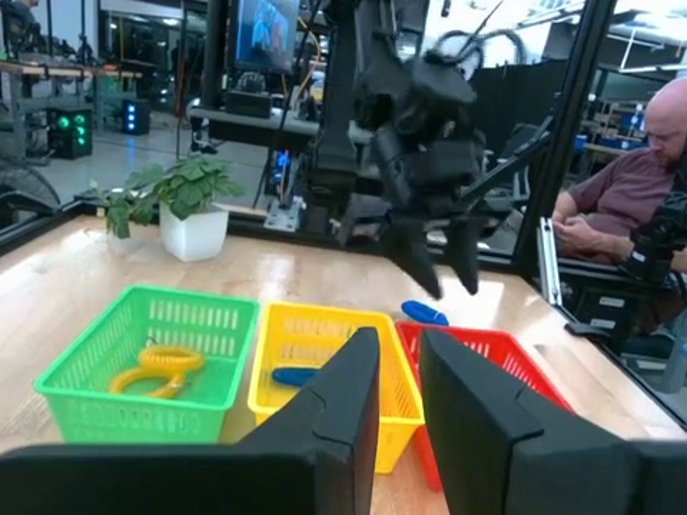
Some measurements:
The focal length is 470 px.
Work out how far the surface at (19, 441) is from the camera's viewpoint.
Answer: roughly 30 centimeters
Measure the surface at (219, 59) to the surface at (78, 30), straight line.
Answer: roughly 308 centimeters
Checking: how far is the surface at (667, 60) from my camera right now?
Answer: roughly 338 centimeters
